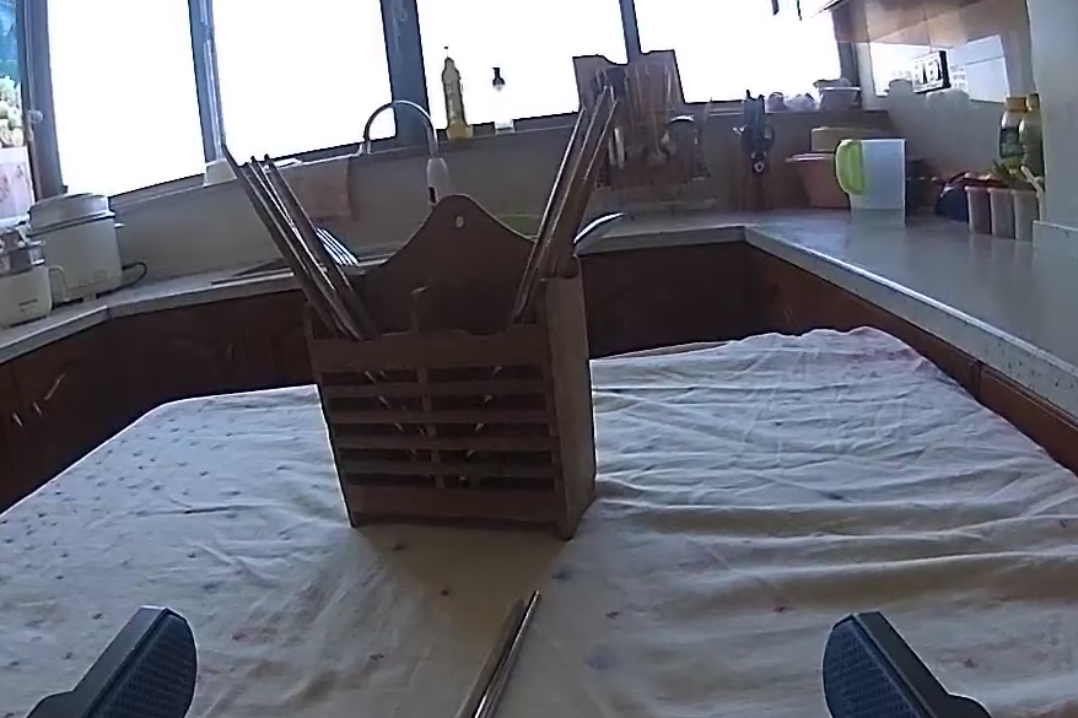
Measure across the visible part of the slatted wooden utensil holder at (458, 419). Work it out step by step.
True size ≈ 18.9 cm
Opposite edges: (438, 203), (461, 523)
Size in the image = √((461 − 438)² + (523 − 203)²) = 321 px
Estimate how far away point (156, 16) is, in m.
2.081
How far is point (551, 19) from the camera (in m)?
1.999
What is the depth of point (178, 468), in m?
0.585
